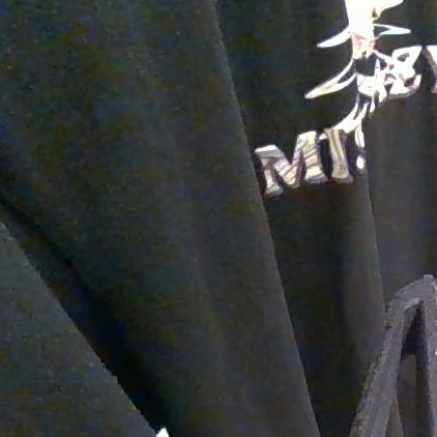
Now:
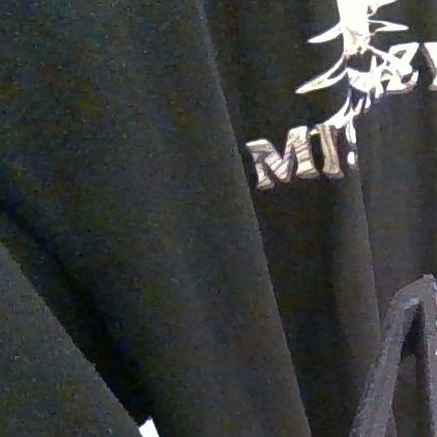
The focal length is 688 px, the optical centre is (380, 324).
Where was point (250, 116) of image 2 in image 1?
[260, 122]
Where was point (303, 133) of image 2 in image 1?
[312, 137]
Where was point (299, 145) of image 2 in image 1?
[308, 150]
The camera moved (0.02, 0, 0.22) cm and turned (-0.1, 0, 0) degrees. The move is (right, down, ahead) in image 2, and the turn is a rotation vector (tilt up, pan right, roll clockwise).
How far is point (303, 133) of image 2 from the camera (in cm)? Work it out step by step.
Match in image 1: (312, 137)
Lens distortion: small
Corrected for the turn = (312, 137) rotated by (0.1, 0, 0) degrees = (312, 136)
Parallax in x = 312 - 303 = 9 px, too small to triangulate
Depth by eye: about 30.9 cm
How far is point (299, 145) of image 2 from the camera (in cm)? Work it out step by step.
Match in image 1: (308, 150)
Lens distortion: small
Corrected for the turn = (308, 150) rotated by (0.1, 0, 0) degrees = (308, 149)
Parallax in x = 308 - 299 = 9 px, too small to triangulate
Depth by eye: about 31.2 cm
